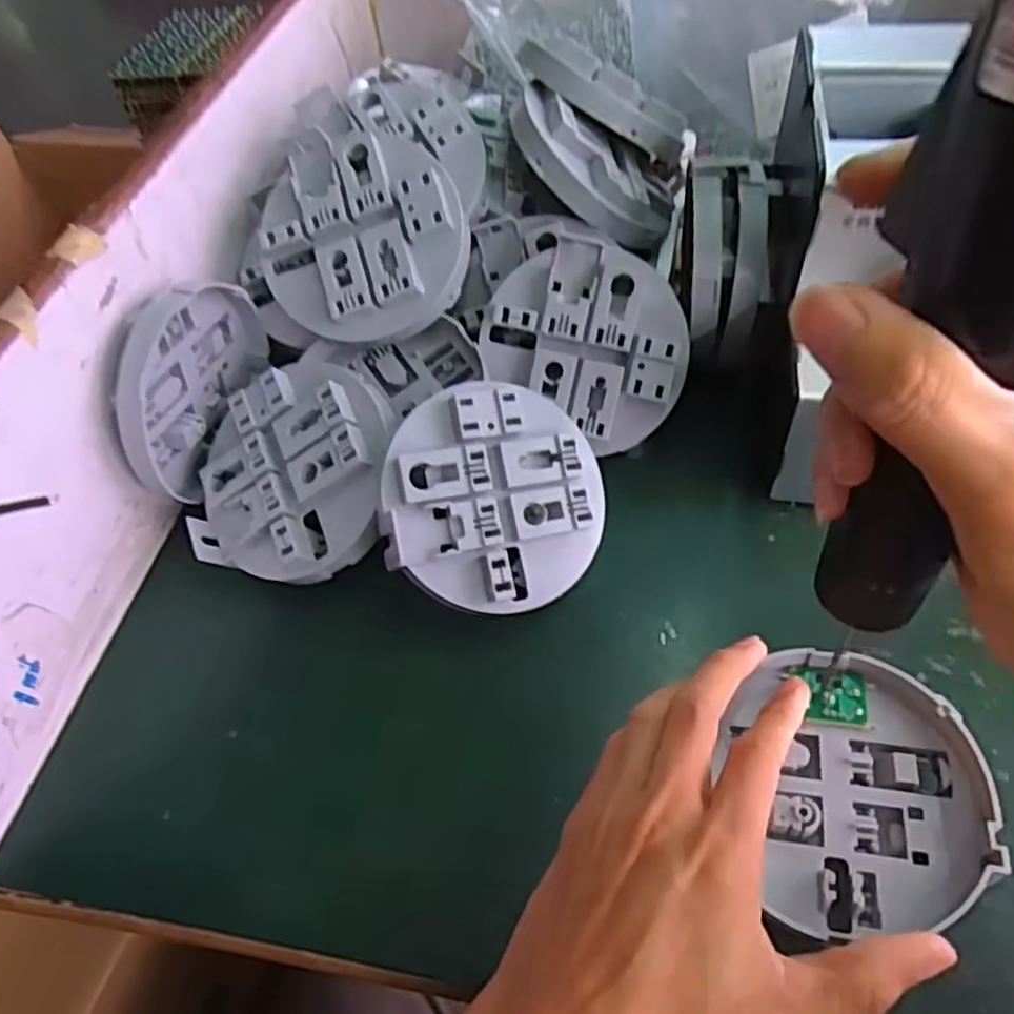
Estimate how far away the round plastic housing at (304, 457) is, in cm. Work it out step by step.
Opposite edges: (323, 361), (271, 581)
Physical size ≈ 10.5 cm
Size in the image = √((323 − 271)² + (581 − 361)²) = 226 px
Focal length ≈ 780 px
Distance = focal length × physical size ÷ size in the image = 780 × 10.5 ÷ 226 = 36.2 cm
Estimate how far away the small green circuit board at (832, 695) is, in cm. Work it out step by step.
Opposite edges: (789, 674), (865, 683)
Physical size ≈ 3.1 cm
Size in the image = √((865 − 789)² + (683 − 674)²) = 77 px
Distance = focal length × physical size ÷ size in the image = 780 × 3.1 ÷ 77 = 31.4 cm
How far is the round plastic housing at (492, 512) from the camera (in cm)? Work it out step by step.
Opposite edges: (492, 380), (492, 615)
Physical size ≈ 10.4 cm
Size in the image = 615 − 380 = 235 px
Distance = focal length × physical size ÷ size in the image = 780 × 10.4 ÷ 235 = 34.5 cm
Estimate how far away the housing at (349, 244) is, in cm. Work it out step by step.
Opposite edges: (245, 249), (470, 249)
Physical size ≈ 11.3 cm
Size in the image = 470 − 245 = 225 px
Distance = focal length × physical size ÷ size in the image = 780 × 11.3 ÷ 225 = 39.2 cm
